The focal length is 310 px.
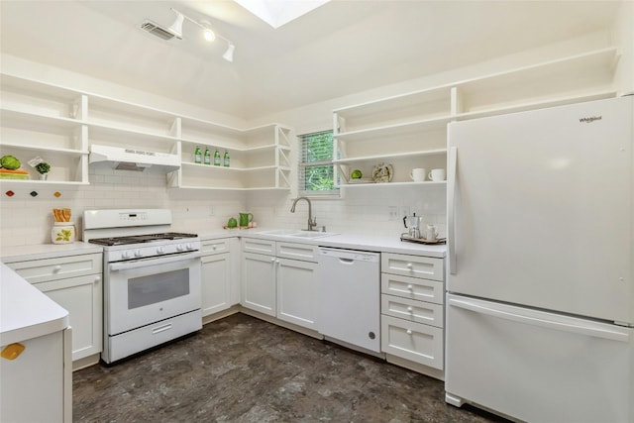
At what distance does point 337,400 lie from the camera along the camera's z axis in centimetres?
207

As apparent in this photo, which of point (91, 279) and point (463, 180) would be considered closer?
point (463, 180)

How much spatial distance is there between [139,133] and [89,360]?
207cm

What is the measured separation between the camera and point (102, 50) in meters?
2.75

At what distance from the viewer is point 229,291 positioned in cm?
349

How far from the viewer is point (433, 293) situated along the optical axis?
2219 millimetres

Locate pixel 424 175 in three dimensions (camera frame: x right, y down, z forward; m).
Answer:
(0.98, -0.32, 2.80)

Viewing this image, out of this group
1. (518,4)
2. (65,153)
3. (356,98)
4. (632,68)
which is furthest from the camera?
(356,98)

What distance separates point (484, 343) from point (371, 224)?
5.33ft

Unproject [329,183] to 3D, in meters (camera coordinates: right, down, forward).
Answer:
(0.15, -0.34, 3.72)

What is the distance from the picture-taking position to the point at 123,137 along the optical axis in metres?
3.19

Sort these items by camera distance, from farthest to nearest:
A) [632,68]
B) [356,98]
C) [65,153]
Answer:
1. [356,98]
2. [65,153]
3. [632,68]

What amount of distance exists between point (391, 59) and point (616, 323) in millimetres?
2543

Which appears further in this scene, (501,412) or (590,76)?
(590,76)

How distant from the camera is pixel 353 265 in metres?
2.63

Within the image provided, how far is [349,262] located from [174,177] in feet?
7.09

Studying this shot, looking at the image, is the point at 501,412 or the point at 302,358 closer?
the point at 501,412

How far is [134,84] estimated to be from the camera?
3.22 meters

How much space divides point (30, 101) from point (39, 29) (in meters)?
0.59

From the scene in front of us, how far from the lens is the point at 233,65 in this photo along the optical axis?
11.1 ft

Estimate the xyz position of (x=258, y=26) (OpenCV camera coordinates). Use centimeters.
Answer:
(-51, -160, 266)

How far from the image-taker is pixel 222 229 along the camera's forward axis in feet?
13.2

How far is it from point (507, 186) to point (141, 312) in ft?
9.53
